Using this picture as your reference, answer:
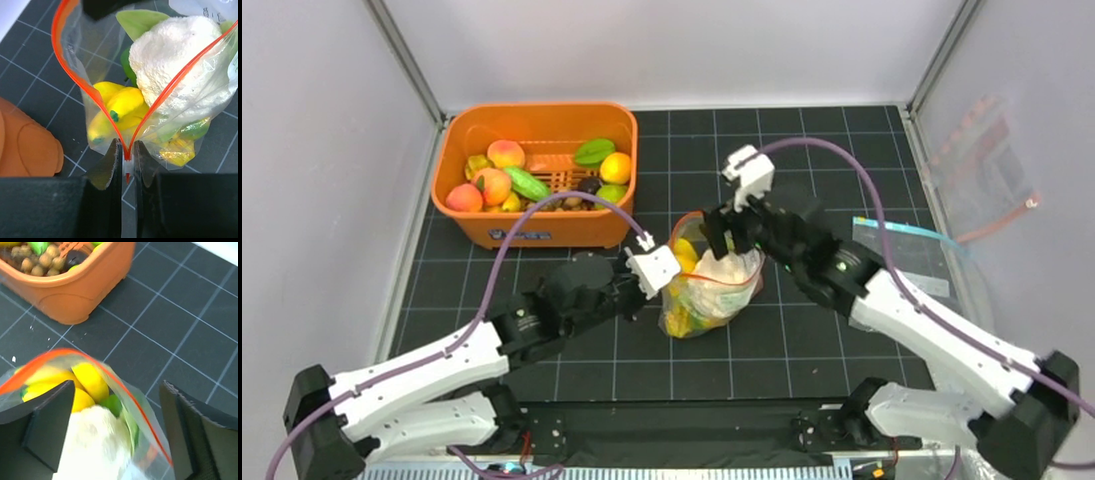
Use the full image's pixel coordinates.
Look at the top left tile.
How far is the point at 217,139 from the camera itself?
301 mm

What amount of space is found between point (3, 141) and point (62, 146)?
162 millimetres

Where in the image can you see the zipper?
[169,86]

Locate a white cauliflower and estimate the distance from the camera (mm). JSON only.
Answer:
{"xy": [175, 64], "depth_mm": 169}

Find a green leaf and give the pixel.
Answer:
[139, 21]

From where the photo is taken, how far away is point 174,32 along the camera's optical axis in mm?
176

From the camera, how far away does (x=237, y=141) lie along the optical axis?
0.953ft

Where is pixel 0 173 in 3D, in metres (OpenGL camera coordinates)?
(-0.144, -0.067, -0.246)

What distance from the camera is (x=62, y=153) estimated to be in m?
0.39

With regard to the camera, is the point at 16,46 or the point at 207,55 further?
the point at 16,46

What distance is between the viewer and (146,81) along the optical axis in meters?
0.19

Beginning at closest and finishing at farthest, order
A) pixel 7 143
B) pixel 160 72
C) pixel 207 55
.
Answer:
pixel 207 55 → pixel 160 72 → pixel 7 143

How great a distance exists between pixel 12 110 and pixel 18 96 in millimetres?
158

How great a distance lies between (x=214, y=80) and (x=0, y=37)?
1.989 ft

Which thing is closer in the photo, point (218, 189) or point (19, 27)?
point (218, 189)

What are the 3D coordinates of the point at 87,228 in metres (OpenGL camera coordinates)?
(-0.006, -0.021, -0.037)

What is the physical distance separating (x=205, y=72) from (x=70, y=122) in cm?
30.9

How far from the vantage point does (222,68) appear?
0.490 ft

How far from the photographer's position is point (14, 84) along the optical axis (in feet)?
1.62

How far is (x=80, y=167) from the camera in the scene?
0.37 meters
